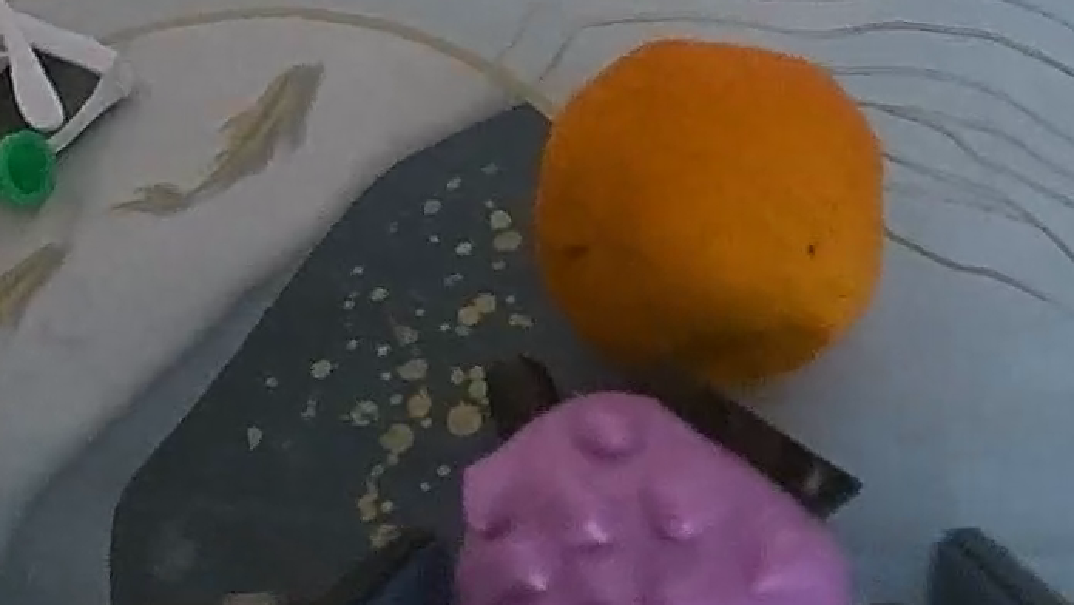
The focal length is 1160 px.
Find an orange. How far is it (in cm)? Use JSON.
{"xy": [709, 204], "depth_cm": 15.1}
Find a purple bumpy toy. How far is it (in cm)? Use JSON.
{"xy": [658, 601], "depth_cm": 11.5}
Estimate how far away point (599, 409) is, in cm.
12.8
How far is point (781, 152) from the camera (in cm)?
15.3
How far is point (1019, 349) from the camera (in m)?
0.187
